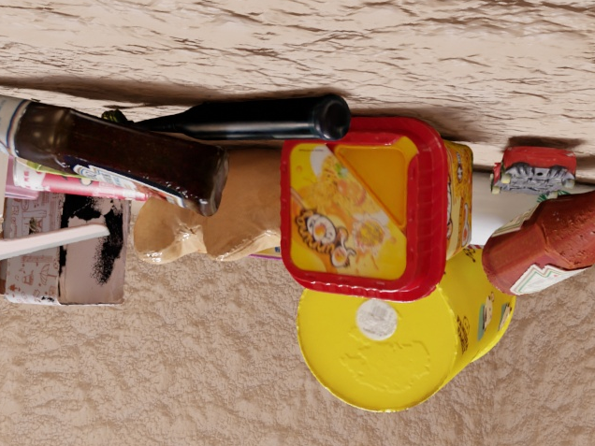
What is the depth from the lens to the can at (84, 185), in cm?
83.7
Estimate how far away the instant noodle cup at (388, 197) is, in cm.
58.2
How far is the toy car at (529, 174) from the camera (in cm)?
60.9
